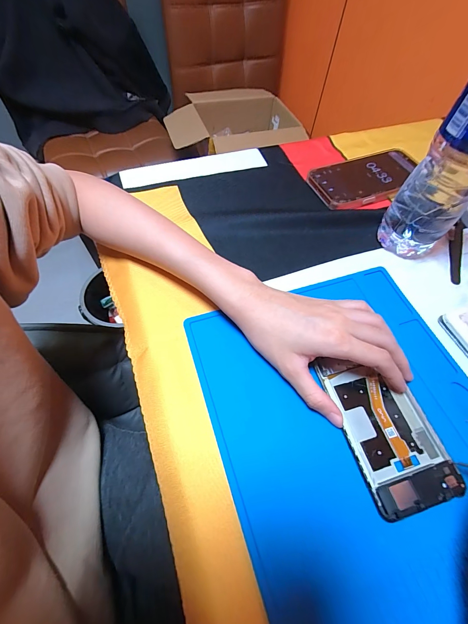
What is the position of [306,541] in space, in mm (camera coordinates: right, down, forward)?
(49, 156, 192)

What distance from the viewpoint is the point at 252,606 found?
17.4 cm

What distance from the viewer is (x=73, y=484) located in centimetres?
32.6

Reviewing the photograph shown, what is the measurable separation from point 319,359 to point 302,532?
0.414 feet

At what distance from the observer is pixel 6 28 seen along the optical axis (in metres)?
0.86

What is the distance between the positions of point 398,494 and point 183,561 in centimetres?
15.6

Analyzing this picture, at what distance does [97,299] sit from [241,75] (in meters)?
0.91

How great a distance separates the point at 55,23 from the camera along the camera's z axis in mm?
848

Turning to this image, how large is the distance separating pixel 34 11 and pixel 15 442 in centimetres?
120.7

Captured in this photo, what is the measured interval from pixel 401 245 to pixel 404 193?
0.06 m

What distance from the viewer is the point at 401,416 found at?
234 millimetres

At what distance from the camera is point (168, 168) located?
413mm

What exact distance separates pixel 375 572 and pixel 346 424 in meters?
0.09

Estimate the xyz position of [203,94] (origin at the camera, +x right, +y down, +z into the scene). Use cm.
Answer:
(-9.9, -71.5, 93.2)

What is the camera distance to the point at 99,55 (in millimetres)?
928

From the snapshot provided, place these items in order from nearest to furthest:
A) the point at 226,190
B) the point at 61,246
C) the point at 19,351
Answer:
the point at 19,351 → the point at 226,190 → the point at 61,246

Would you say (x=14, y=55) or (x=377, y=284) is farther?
(x=14, y=55)

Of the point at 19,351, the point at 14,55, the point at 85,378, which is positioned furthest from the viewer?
the point at 14,55

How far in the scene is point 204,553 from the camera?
18.8cm

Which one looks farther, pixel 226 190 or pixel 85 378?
pixel 85 378

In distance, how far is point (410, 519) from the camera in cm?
20.0

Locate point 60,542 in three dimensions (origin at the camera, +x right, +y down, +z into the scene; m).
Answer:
(-0.177, 0.236, 0.290)

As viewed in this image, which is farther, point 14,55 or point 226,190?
point 14,55
